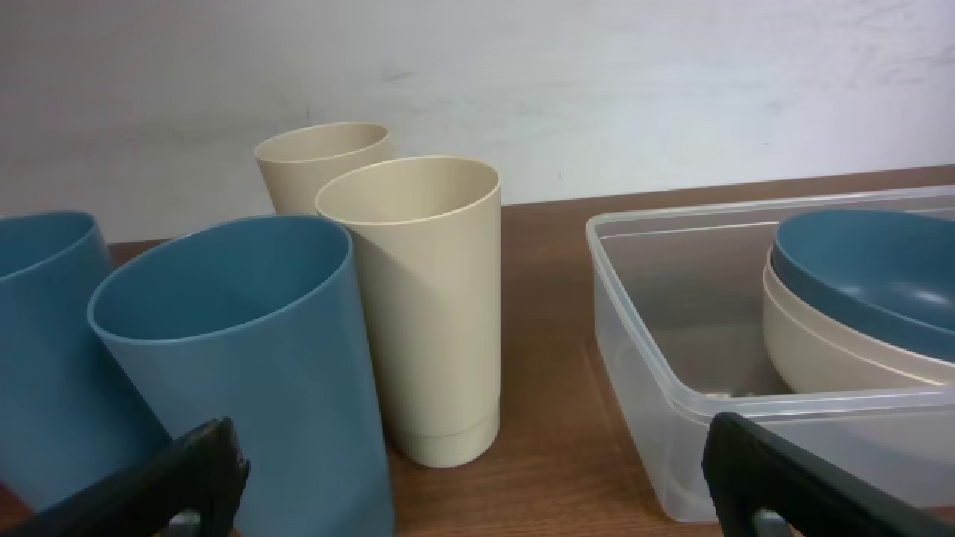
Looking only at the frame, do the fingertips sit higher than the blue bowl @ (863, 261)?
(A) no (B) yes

(A) no

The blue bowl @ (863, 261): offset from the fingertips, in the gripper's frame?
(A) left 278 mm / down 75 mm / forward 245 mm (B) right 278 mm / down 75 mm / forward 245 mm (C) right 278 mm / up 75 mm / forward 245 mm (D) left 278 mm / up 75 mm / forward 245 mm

(B) right 278 mm / down 75 mm / forward 245 mm

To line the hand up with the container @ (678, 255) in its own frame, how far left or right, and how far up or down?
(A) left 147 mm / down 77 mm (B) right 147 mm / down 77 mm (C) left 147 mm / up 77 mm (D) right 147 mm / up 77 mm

(B) right 147 mm / down 77 mm

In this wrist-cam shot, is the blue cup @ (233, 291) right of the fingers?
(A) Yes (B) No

(B) No

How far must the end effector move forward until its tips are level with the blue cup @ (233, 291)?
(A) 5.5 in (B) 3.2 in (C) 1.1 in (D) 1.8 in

(A) 5.5 in

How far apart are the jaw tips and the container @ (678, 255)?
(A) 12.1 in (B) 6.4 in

(A) 12.1 in

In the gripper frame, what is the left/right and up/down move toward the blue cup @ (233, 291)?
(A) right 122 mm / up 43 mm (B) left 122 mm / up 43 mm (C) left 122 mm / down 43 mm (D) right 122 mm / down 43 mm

(C) left 122 mm / down 43 mm

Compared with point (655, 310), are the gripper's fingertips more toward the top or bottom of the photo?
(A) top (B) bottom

(B) bottom

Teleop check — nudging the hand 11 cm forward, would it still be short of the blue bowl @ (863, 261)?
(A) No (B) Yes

(B) Yes

